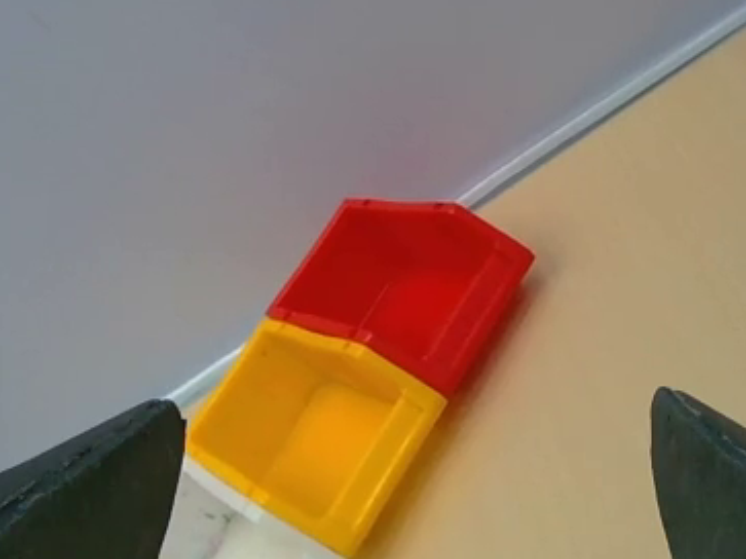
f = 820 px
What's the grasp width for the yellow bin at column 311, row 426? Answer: Approximately 4.6 inches
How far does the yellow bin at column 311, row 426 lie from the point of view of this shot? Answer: Approximately 25.5 inches
